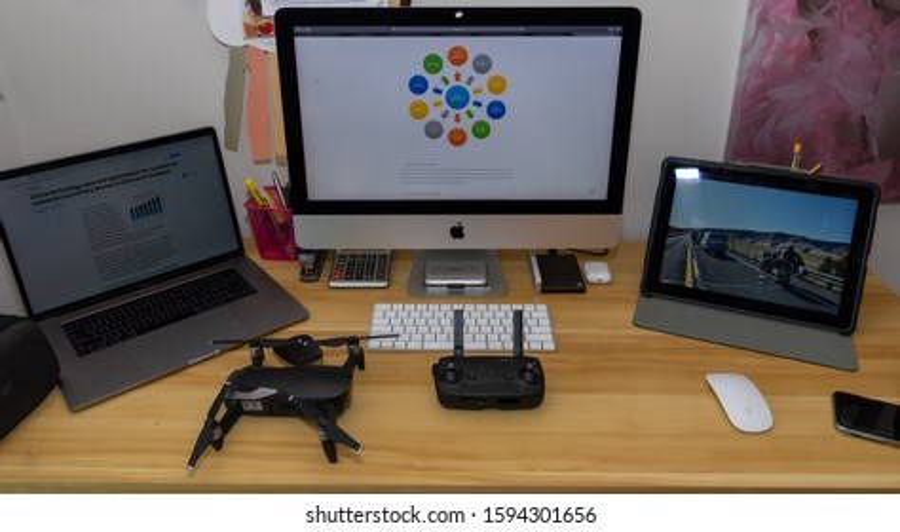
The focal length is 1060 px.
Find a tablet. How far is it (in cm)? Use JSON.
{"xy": [760, 242], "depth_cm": 161.0}
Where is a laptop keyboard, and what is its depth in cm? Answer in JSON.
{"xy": [156, 310], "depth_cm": 164.6}
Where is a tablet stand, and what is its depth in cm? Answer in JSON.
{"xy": [747, 331], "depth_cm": 160.9}
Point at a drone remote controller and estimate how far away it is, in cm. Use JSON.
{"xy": [488, 375], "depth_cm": 147.2}
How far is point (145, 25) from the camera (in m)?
1.749
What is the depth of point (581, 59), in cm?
157.9
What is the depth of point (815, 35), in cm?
169.0
